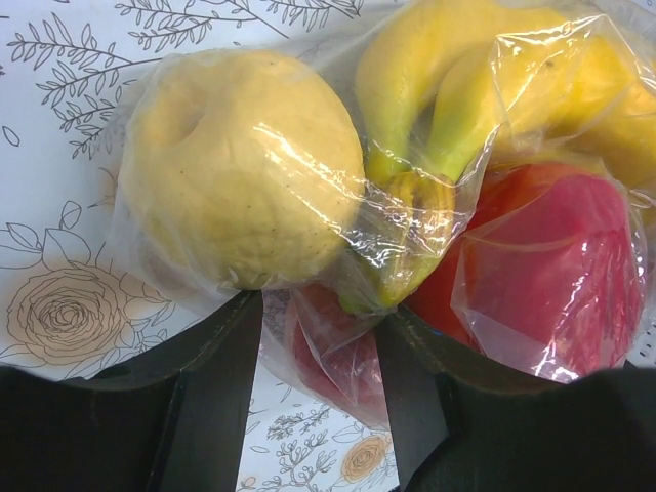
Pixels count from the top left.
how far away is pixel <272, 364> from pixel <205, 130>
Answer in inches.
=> 5.4
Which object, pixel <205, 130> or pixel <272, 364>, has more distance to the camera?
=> pixel <272, 364>
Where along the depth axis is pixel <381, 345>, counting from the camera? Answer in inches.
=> 5.1
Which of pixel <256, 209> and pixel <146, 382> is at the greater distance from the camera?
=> pixel <256, 209>
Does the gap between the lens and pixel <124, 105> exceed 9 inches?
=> no
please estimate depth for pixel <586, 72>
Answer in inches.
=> 5.4
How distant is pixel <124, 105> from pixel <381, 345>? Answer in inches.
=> 4.7
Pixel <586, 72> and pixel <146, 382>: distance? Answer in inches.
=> 6.4
